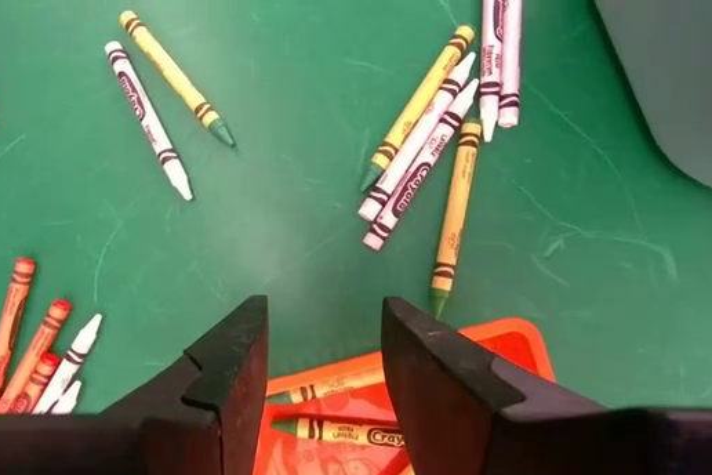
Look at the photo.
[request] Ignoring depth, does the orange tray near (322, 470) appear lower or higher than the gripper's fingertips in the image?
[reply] Lower
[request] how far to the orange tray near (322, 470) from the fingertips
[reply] Roughly 12.8 cm
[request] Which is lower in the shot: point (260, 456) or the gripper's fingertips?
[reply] Point (260, 456)
